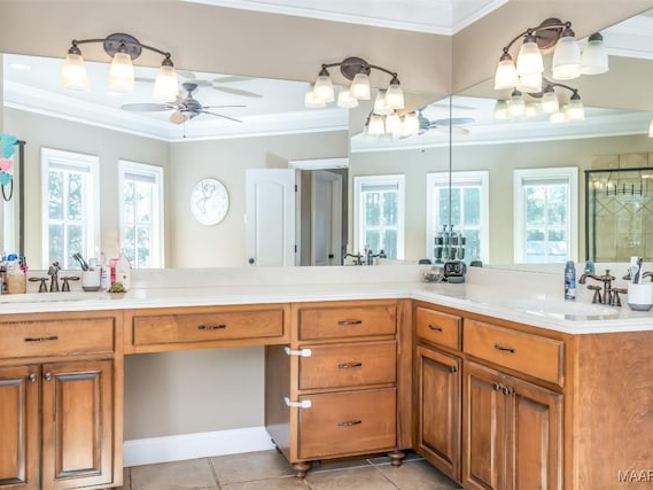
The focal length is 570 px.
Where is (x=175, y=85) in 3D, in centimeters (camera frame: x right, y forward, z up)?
(-72, 272, 76)

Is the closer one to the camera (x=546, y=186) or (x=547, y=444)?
(x=547, y=444)

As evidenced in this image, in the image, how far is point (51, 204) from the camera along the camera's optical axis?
271 centimetres

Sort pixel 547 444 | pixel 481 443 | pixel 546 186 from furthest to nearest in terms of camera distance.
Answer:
pixel 546 186 > pixel 481 443 > pixel 547 444

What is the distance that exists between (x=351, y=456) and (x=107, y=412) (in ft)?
3.83

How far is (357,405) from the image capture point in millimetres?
2721

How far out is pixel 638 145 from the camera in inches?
89.1

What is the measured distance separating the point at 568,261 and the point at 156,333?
1836 millimetres

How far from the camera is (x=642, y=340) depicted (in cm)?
186

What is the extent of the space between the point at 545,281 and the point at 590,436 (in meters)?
0.98

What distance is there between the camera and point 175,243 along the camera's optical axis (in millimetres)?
2920

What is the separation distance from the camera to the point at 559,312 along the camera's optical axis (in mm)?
2237

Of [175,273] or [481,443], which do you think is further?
[175,273]

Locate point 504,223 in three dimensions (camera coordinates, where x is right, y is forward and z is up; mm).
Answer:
(934, 2995, 114)

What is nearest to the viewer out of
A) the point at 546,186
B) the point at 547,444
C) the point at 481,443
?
the point at 547,444

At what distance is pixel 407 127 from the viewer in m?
3.36

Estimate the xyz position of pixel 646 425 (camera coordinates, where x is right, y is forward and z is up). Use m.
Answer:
(1.05, 1.87, -0.59)

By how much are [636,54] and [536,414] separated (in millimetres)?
1464

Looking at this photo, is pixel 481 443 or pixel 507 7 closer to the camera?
pixel 481 443

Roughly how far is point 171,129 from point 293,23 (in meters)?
0.86

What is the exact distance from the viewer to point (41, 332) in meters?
2.23

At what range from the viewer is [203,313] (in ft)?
8.15

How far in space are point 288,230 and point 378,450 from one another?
122 centimetres
